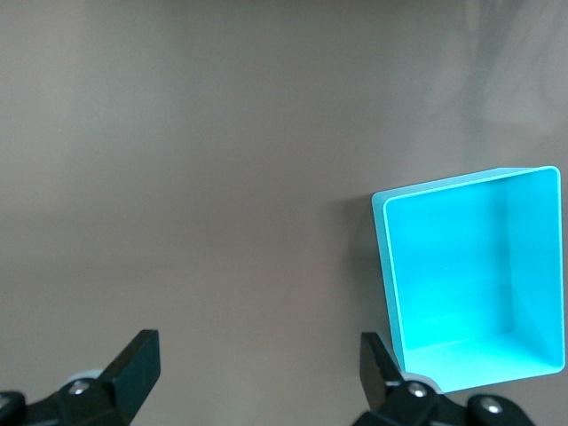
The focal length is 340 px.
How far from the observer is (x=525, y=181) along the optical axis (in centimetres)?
51.2

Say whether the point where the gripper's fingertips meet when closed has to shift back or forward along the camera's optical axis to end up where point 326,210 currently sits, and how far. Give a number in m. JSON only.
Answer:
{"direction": "forward", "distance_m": 0.396}

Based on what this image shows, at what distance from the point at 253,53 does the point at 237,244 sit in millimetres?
298

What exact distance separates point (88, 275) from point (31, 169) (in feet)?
0.622

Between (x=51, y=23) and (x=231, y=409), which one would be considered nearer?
(x=51, y=23)

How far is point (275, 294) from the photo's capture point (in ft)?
1.909

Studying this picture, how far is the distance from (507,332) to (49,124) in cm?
83.7

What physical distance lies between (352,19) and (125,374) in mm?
552

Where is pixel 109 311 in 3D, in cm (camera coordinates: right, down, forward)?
(-30.2, 16.5, 58.3)

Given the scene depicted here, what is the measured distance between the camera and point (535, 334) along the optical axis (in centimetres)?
54.1

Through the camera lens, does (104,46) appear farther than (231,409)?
No

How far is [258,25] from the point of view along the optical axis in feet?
1.680

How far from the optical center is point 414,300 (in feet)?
1.959

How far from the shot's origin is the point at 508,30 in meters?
0.522

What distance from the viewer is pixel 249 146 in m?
0.539

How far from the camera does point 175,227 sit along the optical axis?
559 millimetres

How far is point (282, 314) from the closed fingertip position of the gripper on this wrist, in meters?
0.440

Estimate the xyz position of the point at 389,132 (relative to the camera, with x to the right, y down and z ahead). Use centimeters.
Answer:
(16.3, -12.9, 54.2)

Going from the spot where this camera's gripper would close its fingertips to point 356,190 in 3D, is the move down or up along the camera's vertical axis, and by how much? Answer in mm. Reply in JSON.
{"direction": "up", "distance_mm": 99}

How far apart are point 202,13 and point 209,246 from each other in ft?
1.168

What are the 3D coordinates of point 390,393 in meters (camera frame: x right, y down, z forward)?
(0.034, 0.058, 0.111)

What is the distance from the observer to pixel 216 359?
23.75 inches

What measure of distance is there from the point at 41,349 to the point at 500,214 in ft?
2.683

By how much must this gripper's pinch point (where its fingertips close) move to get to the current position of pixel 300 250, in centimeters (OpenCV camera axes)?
(3.4, 0.0, 40.6)
